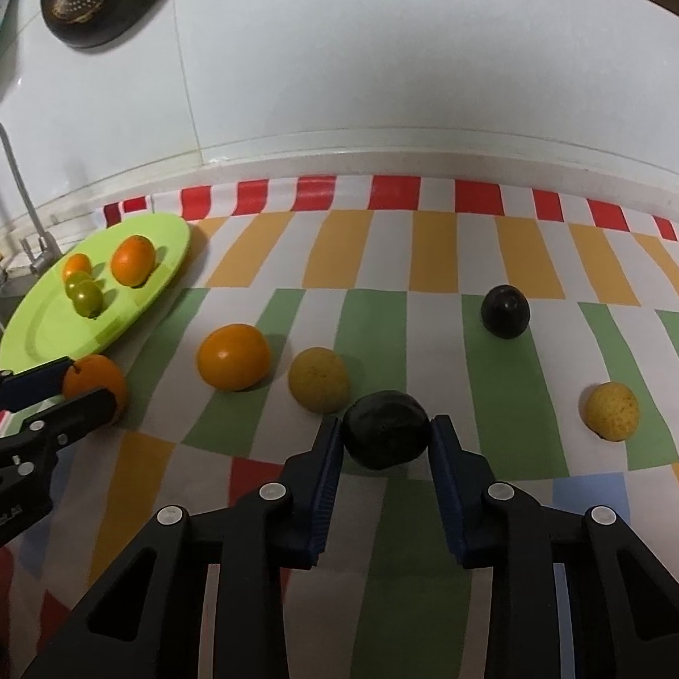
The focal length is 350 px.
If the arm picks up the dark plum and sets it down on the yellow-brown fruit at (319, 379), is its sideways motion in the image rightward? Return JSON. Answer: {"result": "no"}
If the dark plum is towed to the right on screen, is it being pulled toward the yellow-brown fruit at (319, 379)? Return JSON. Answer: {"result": "no"}
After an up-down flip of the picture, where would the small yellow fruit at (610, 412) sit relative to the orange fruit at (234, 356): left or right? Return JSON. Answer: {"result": "right"}
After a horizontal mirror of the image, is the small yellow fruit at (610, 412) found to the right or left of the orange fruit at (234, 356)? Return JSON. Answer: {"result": "left"}
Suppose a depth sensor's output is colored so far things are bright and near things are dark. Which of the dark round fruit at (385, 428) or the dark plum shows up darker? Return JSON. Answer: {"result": "the dark round fruit"}
